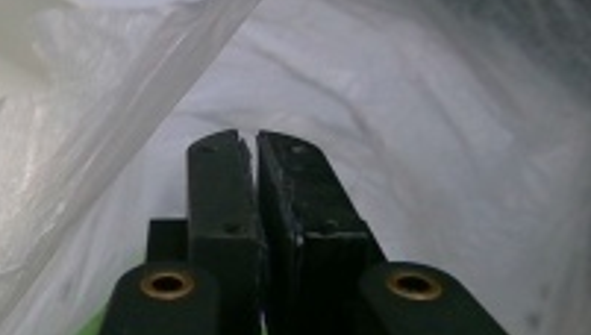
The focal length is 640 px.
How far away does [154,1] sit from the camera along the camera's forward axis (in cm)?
48.6

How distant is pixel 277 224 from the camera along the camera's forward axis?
87 mm

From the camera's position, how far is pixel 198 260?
0.259 ft

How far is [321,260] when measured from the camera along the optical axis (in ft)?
0.263

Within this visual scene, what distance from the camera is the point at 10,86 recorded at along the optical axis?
40.0cm
